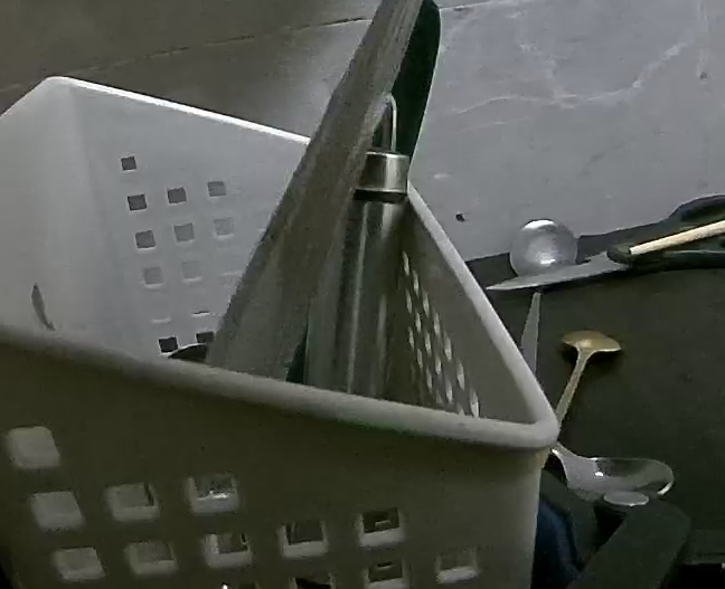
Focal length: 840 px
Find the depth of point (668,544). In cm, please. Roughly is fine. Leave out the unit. 9
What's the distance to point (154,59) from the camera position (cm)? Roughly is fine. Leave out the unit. 38
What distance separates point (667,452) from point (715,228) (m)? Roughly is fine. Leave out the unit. 0.18
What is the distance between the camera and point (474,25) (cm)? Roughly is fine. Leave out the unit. 41
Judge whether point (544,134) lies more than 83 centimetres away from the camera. No
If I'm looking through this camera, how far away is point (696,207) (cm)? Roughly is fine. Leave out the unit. 47
